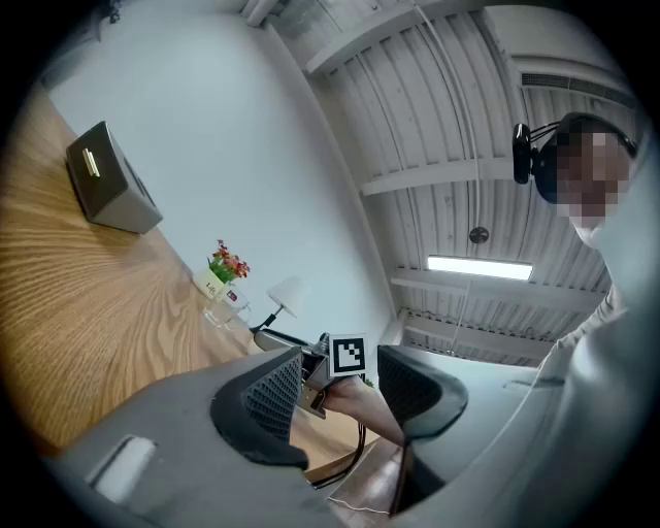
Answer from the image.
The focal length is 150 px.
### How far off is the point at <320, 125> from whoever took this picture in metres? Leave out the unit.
1.46

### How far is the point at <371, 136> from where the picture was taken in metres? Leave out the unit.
1.55

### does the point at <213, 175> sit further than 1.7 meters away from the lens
nope

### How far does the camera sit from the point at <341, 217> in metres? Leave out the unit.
1.84

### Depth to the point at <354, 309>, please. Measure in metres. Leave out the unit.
2.19

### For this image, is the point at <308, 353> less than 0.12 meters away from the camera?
nope

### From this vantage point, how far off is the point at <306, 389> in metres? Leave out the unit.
0.21

